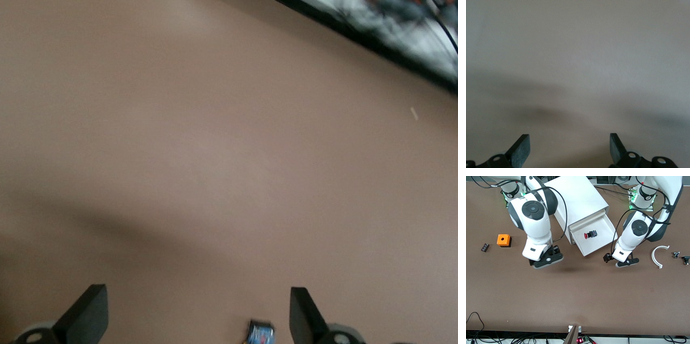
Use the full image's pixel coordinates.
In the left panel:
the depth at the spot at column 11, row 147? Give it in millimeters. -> 416
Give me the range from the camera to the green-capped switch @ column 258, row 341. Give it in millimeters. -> 438
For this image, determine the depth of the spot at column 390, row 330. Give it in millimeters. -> 507
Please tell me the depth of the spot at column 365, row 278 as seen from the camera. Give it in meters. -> 0.502
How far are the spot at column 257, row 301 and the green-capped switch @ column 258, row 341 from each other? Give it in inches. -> 2.2
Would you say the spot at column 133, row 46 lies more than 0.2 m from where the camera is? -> yes
